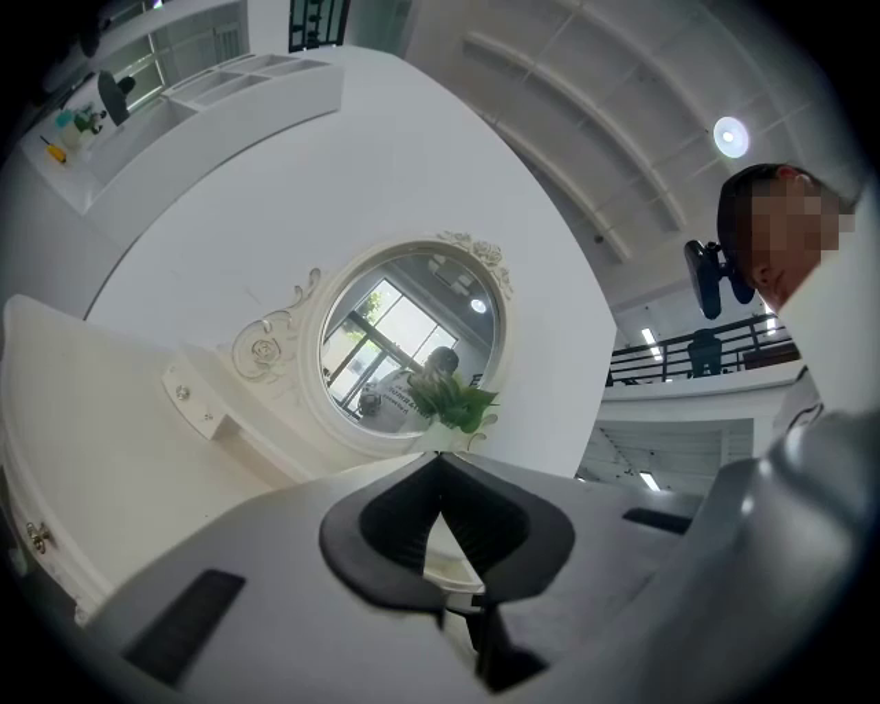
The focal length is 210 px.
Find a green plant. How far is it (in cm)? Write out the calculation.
Pixel: (442, 396)
Opposite edges: (440, 420), (456, 379)
Apparent size = sqrt((456 - 440)**2 + (420 - 379)**2) = 44 px
True size ~ 9.1 cm
Depth = focal length * true size / apparent size = 210 * 9.1 / 44 = 43.4 cm
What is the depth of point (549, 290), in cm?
75.4
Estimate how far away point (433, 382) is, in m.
0.431
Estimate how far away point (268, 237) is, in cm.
42.0
